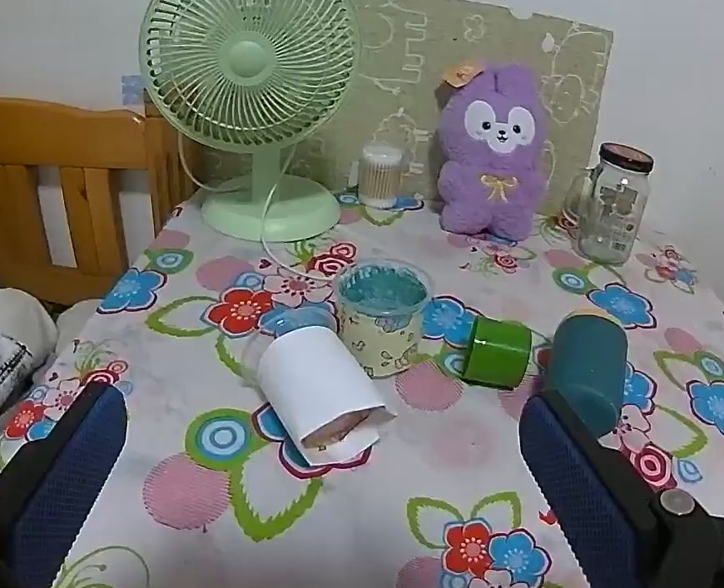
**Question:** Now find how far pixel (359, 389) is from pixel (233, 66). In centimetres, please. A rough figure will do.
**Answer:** Around 31 cm.

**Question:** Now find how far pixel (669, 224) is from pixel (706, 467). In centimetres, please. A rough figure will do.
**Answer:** Around 52 cm.

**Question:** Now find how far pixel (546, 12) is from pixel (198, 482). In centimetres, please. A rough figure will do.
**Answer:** Around 67 cm.

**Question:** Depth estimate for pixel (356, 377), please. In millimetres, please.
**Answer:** Around 321 mm.

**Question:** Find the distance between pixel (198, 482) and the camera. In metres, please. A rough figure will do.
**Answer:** Around 0.30 m.

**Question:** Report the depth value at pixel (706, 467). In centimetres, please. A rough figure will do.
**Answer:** Around 33 cm.

